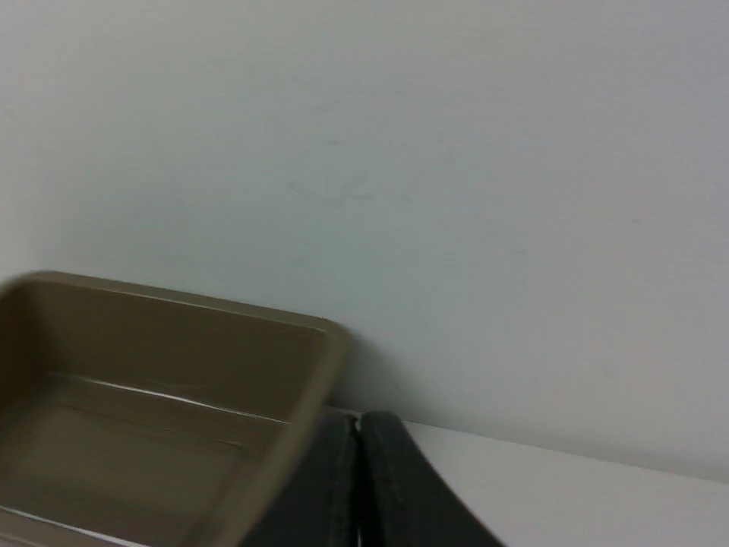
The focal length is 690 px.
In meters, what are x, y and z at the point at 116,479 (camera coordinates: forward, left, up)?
(0.494, 0.180, -0.150)

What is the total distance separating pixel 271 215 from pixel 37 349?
242 mm

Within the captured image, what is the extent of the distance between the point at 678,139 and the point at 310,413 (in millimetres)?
271

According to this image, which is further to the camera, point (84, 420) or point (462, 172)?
point (84, 420)

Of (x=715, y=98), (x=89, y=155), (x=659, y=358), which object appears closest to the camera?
(x=715, y=98)

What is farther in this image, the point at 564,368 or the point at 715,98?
the point at 564,368

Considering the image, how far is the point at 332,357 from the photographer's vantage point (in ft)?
1.605

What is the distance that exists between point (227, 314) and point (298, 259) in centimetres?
7.1

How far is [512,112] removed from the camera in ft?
1.366

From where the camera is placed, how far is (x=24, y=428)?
53.5 centimetres

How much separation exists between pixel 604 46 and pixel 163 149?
30.3 centimetres

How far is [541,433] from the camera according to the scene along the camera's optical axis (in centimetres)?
54.8

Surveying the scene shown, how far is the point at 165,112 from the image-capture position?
0.484 meters

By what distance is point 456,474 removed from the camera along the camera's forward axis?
0.513 m

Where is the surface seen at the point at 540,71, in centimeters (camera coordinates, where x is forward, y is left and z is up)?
(39.8, -9.9, 11.5)

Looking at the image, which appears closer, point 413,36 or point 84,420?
point 413,36

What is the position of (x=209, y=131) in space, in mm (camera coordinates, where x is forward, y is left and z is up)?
(483, 109, 100)

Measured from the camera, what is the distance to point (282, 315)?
1.732 feet

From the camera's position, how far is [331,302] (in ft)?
1.760

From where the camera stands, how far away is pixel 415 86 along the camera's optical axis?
1.393 ft

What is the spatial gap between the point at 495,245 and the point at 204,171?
216mm

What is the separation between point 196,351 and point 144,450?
87 millimetres

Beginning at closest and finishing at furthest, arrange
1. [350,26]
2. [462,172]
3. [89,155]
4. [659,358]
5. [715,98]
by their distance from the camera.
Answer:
[715,98], [350,26], [462,172], [659,358], [89,155]
